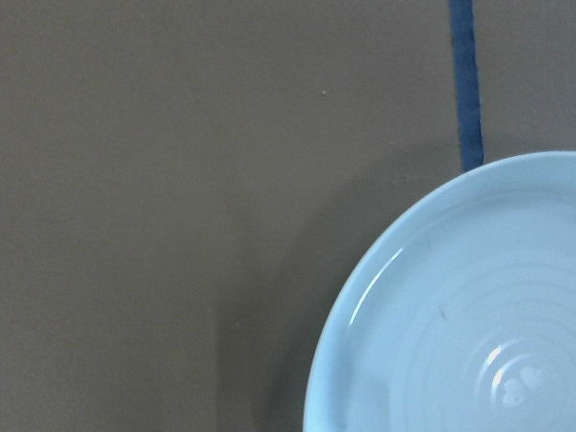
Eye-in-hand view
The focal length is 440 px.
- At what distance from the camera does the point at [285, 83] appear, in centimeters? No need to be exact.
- The distance from the camera to the point at [285, 83] is 16 cm.
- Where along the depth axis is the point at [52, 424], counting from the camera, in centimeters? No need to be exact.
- The estimated depth of the point at [52, 424] from the camera is 15 cm.
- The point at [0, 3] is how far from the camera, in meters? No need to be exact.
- The range from the camera to the point at [0, 3] is 0.14 m.
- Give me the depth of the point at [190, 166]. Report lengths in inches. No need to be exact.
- Looking through the camera, the point at [190, 166] is about 6 in away.
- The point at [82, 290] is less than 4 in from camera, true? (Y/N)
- N
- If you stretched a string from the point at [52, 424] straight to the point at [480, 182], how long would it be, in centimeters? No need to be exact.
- The segment joining the point at [52, 424] and the point at [480, 182] has a length of 17 cm.
